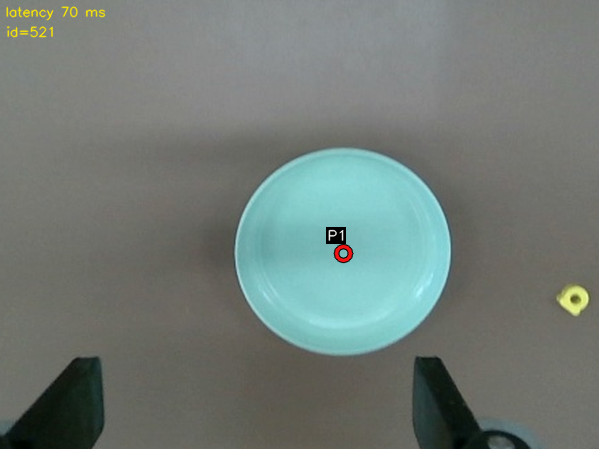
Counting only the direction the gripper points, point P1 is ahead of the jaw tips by 0.338 m.
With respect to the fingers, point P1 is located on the right.
